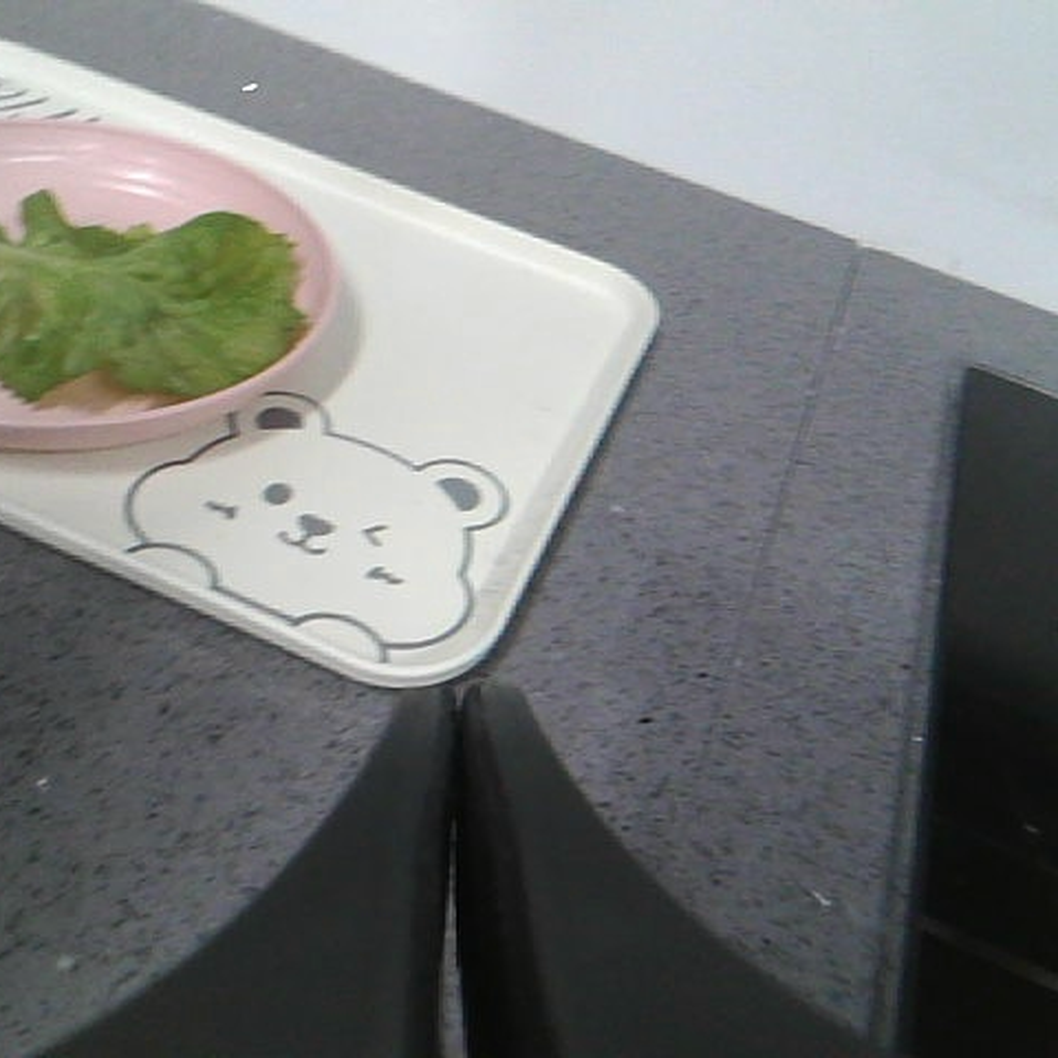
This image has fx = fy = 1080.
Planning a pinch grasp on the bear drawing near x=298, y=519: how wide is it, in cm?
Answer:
About 10.6 cm
